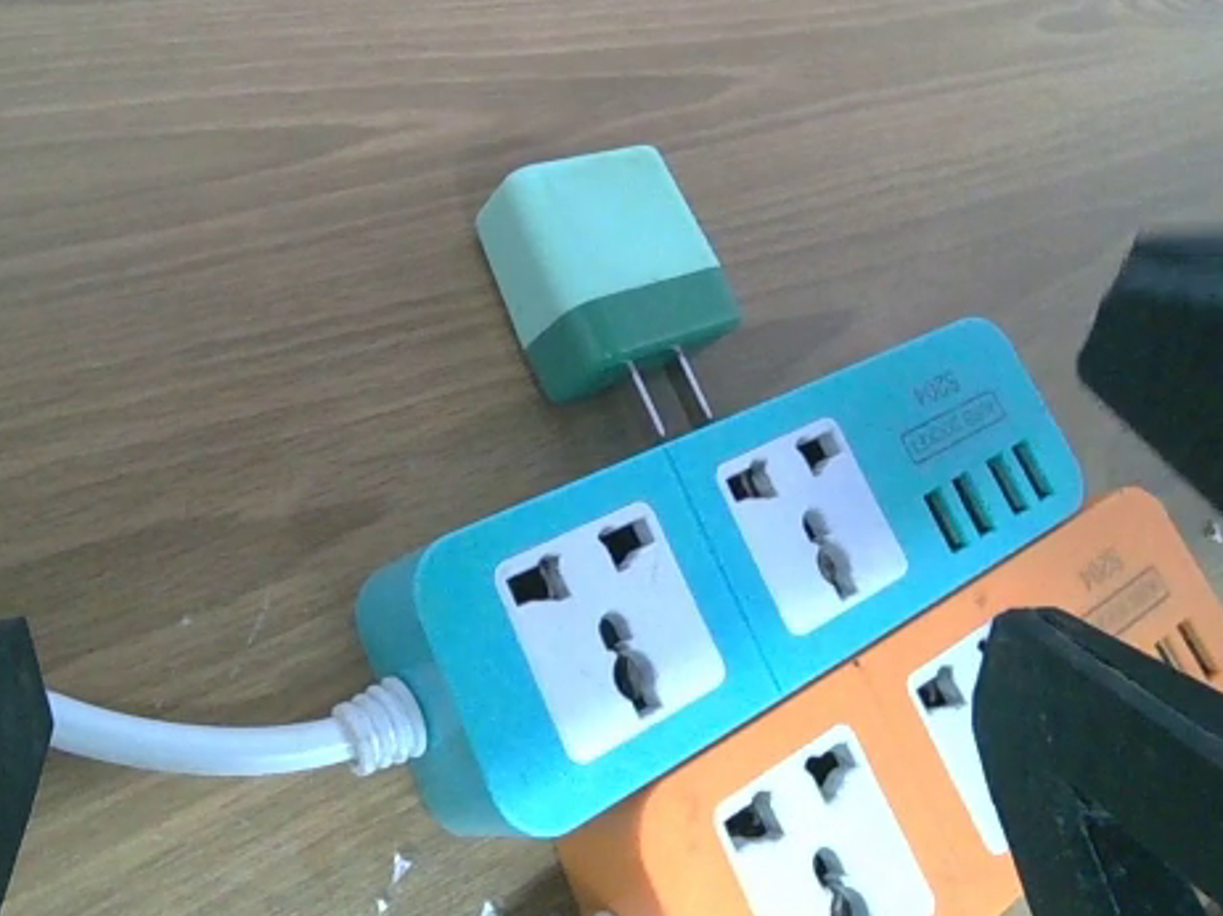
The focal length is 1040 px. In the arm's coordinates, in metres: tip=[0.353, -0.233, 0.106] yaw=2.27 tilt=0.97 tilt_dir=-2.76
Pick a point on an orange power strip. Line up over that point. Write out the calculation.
Orange power strip: at (837, 803)
Where the gripper would land: (294, 743)
Offset right in the image ≈ 0.090 m
Offset up in the image ≈ -0.010 m
Image right, in the arm's axes = (cos(yaw), sin(yaw)) = (cos(2.27), sin(2.27)) = (-0.644, 0.765)
Image up, in the arm's axes = (-sin(yaw), cos(yaw)) = (-0.765, -0.644)
Move = offset right * image right + offset up * image up = 0.090 * (-0.644, 0.765) + (-0.010) * (-0.765, -0.644) = (-0.050, 0.075) m
Target = tip + move = (0.353, -0.233) + (-0.050, 0.075) = (0.303, -0.158) m
Distance to move = sqrt((-0.050)^2 + 0.075^2) = 0.090 m
Already lined up (within 0.02 m)? 0.090 >= 0.02, so no
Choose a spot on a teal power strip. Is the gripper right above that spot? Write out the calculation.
Teal power strip: at (586, 636)
Where the gripper would land: (294, 743)
Offset right in the image ≈ 0.042 m
Offset up in the image ≈ 0.016 m
Image right, in the arm's axes = (cos(yaw), sin(yaw)) = (cos(2.27), sin(2.27)) = (-0.644, 0.765)
Image up, in the arm's axes = (-sin(yaw), cos(yaw)) = (-0.765, -0.644)
Move = offset right * image right + offset up * image up = 0.042 * (-0.644, 0.765) + 0.016 * (-0.765, -0.644) = (-0.039, 0.022) m
Target = tip + move = (0.353, -0.233) + (-0.039, 0.022) = (0.314, -0.211) m
Distance to move = sqrt((-0.039)^2 + 0.022^2) = 0.045 m
Lined up (within 0.02 m)? 0.045 >= 0.02, so no
